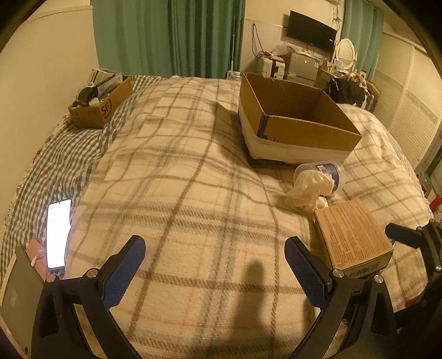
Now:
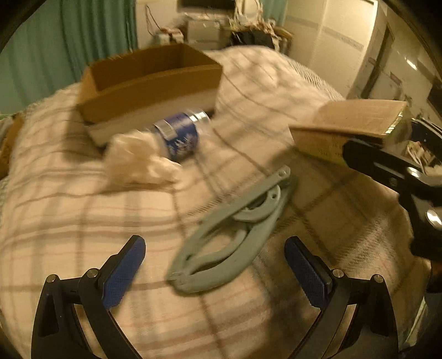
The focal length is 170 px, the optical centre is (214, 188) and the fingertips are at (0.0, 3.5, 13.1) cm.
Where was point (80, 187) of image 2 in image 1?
[251, 192]
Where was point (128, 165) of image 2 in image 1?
[313, 196]
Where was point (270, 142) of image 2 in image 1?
[383, 211]
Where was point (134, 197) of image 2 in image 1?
[303, 221]
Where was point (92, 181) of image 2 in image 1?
[259, 190]
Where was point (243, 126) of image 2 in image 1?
[362, 190]
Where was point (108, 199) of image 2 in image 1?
[286, 216]
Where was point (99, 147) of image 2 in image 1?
[253, 158]
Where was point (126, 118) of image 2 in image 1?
[292, 148]
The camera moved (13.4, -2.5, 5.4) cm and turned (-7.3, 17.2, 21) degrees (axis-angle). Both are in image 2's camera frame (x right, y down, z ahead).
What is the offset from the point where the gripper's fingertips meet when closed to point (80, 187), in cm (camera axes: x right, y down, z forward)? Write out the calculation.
In image 1: (251, 192)
Lens distortion: too large to triangulate
Depth ≈ 15.3 cm
Right of the camera ≈ -15.6 cm
Down from the camera ≈ -0.2 cm
Offset = (right, down, depth) − fingertips = (-15.6, -0.2, 15.3) − (0.0, 3.5, 13.1) = (-15.6, -3.7, 2.2) cm
Between the fingers? no
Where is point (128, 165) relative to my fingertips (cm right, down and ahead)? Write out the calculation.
In image 1: (313, 196)
Lens distortion: too large to triangulate
Depth ≈ 14.6 cm
Right of the camera ≈ -8.2 cm
Down from the camera ≈ -2.2 cm
Offset = (right, down, depth) − fingertips = (-8.2, -2.2, 14.6) − (0.0, 3.5, 13.1) = (-8.2, -5.7, 1.5) cm
Between the fingers? no
